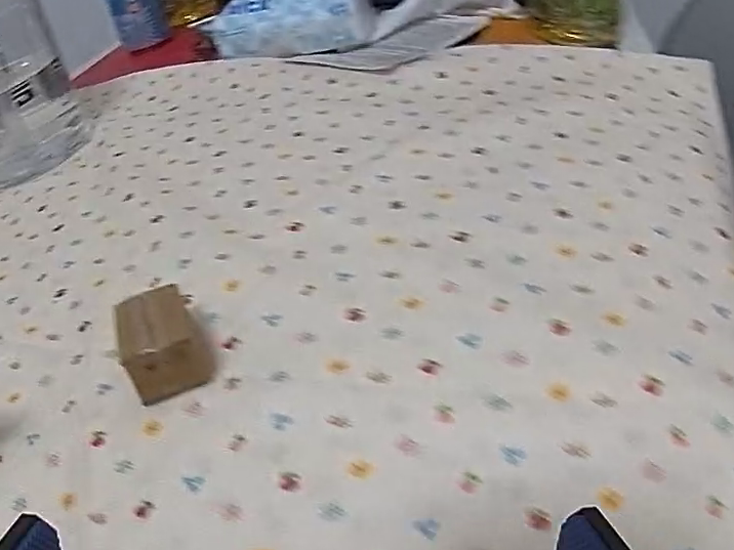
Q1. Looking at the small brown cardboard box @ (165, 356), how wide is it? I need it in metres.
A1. Best guess: 0.04 m.

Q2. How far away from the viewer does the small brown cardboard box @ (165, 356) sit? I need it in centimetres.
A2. Depth: 25 cm.

